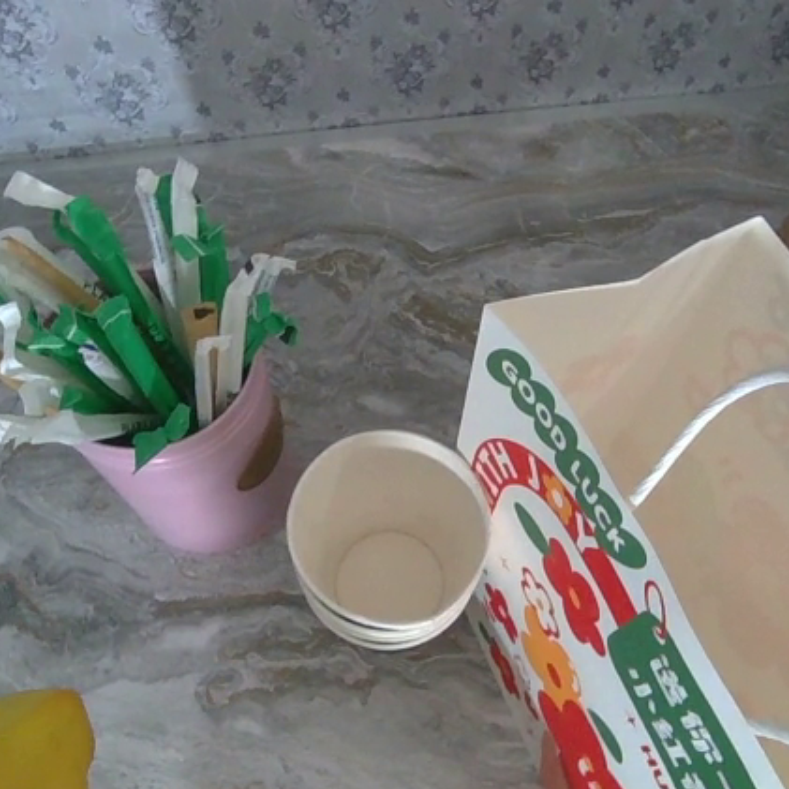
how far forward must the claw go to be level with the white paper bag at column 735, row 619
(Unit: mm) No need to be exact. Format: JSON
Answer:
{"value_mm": 235}
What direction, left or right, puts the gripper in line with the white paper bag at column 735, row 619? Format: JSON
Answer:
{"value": "right"}
